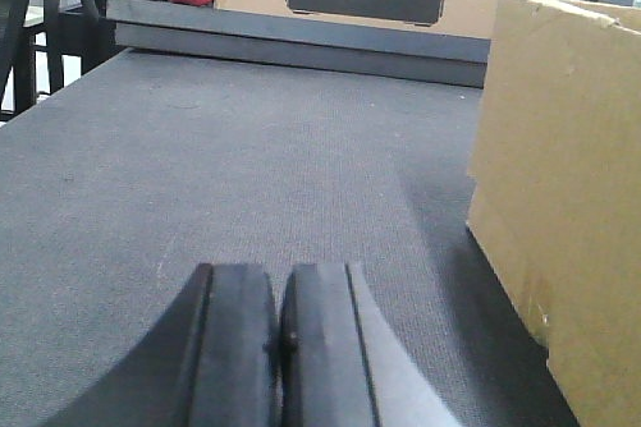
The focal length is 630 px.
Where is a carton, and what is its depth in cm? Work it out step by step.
Location: (580, 220)
Opposite edges: (580, 7), (580, 423)
Size in the image = 423 - 7 = 416 px
Actual size ≈ 21.0 cm
Depth = focal length × actual size / size in the image = 630 × 21.0 / 416 = 31.8 cm
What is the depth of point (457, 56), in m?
0.94
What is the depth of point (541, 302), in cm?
36.2
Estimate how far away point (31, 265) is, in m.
0.41
